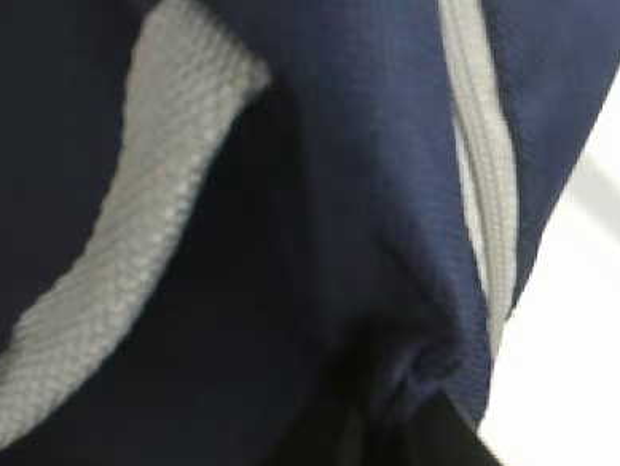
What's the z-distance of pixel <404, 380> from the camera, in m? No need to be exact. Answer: 0.11
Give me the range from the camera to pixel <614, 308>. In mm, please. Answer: 432
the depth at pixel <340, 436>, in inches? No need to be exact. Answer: 4
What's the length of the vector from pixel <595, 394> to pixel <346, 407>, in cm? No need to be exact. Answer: 33
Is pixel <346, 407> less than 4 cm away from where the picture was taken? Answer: No
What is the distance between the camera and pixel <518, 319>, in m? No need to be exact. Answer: 0.39
